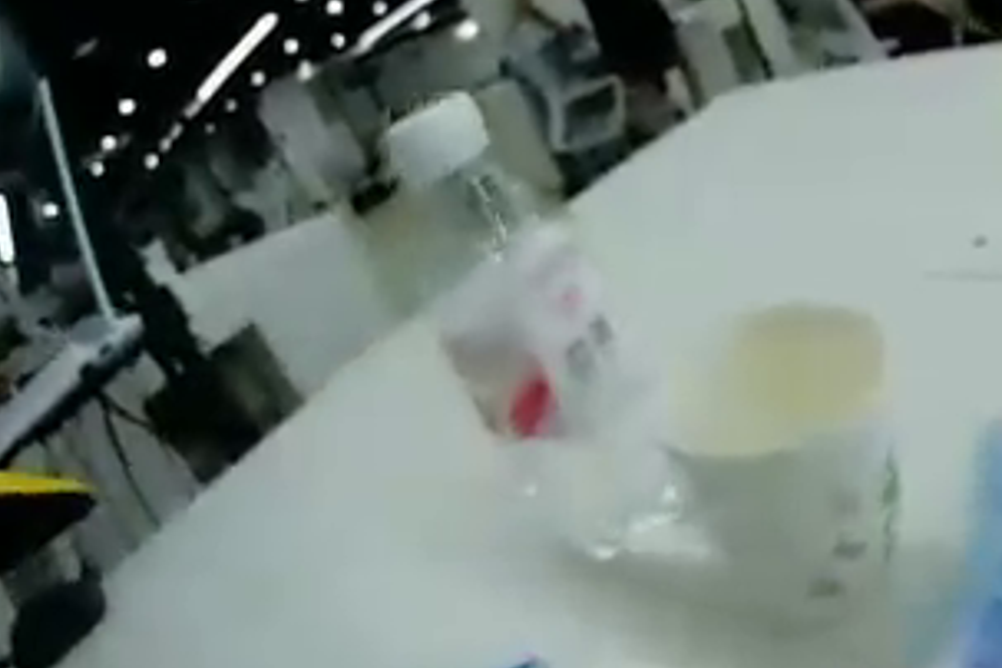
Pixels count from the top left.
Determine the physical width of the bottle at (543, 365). 5.4cm
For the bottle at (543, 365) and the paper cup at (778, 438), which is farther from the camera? the bottle
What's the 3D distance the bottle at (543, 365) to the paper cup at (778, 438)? 8.4cm
